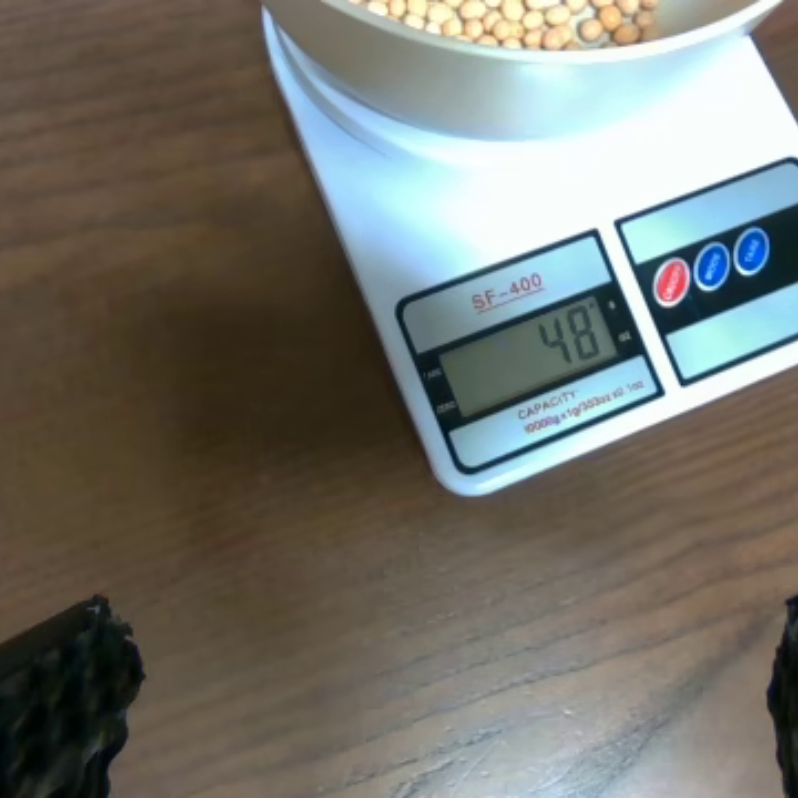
The display — real length? Around 5.1 centimeters, longest side.
Exceeds 1 centimeter in width: the display? Answer yes or no. Yes
Tell me how far into the scene the display sits, measured from the camera. Approximately 21.7 centimeters.
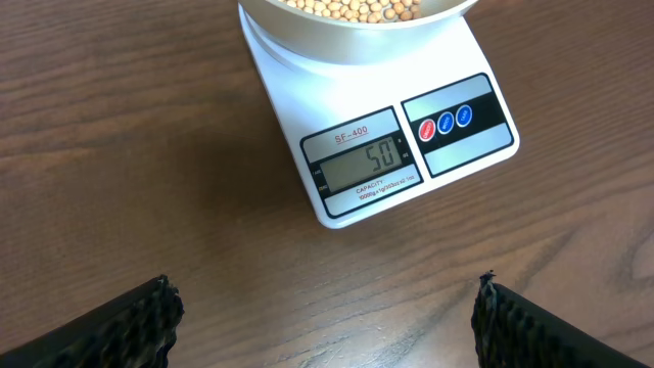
Tell me how far into the scene the scale sits, measured from the camera. Approximately 22.1 centimeters.
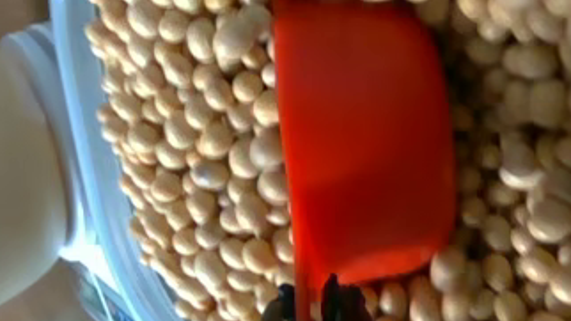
Tell me how far into the scene the scoop located at (360, 93) sits, measured from the camera. Approximately 9.3 centimeters.
